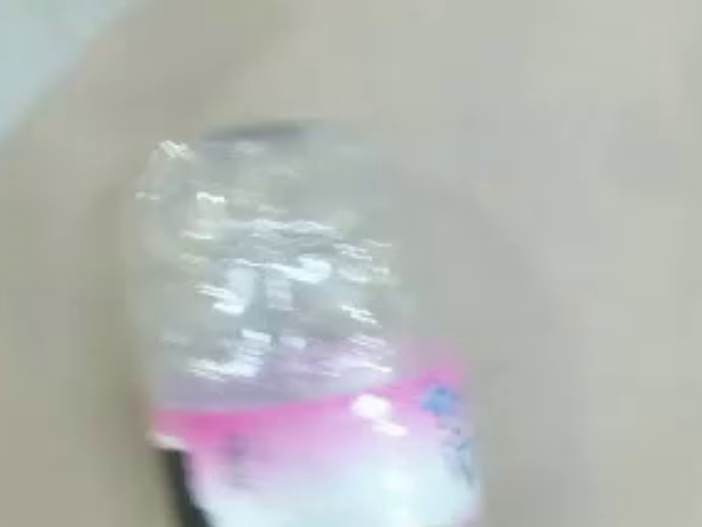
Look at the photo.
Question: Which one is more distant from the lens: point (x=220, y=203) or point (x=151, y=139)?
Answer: Point (x=151, y=139)

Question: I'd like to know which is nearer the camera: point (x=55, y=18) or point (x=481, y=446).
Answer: Point (x=481, y=446)

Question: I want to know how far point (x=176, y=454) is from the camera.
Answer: About 14.6cm

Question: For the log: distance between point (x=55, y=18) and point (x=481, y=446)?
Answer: About 94.2cm

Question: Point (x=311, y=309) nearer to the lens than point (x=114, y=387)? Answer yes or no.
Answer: Yes

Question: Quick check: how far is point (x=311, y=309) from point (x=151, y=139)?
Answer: About 6.2cm

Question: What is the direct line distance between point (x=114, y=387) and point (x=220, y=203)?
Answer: About 6.1cm

